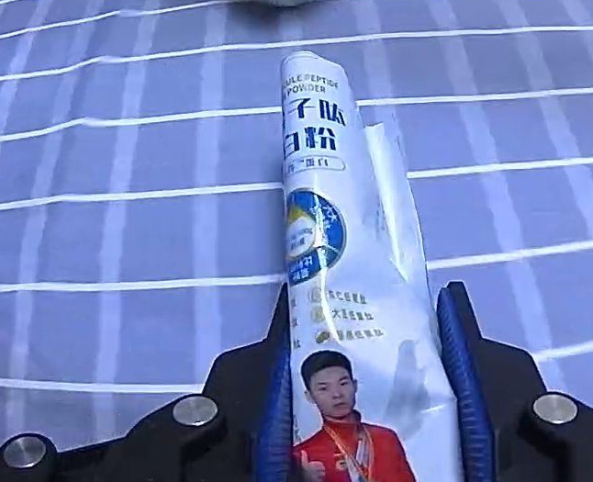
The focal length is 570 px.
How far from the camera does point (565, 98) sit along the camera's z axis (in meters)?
0.156

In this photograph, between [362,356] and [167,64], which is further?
[167,64]

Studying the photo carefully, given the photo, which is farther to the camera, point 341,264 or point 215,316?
point 215,316

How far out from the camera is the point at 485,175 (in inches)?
5.73

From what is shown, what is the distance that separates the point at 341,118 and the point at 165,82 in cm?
7.8

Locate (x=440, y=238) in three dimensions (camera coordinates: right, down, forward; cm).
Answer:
(3.6, 0.0, 13.8)

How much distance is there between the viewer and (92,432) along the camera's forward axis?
122mm

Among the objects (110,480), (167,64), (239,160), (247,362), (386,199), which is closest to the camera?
(110,480)

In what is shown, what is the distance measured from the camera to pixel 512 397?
8.1 cm

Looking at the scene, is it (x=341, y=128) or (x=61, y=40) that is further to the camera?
(x=61, y=40)

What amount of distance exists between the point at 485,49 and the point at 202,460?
15.1 cm

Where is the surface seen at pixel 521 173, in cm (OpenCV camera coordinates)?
(6.1, -1.8, 14.5)

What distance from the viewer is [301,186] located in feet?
0.368

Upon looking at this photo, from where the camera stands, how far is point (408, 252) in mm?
111

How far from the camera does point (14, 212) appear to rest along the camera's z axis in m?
0.154

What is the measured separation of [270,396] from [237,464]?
1.5cm

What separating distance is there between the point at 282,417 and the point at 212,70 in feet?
0.397

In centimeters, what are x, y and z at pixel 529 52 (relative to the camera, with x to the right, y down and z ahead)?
(7.6, -6.1, 16.7)

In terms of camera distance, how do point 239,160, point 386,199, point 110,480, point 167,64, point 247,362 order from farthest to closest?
point 167,64
point 239,160
point 386,199
point 247,362
point 110,480

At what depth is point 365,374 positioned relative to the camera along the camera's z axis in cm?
9.1

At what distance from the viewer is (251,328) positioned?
0.132 m

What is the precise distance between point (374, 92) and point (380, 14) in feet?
0.122

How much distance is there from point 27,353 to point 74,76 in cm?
9.6
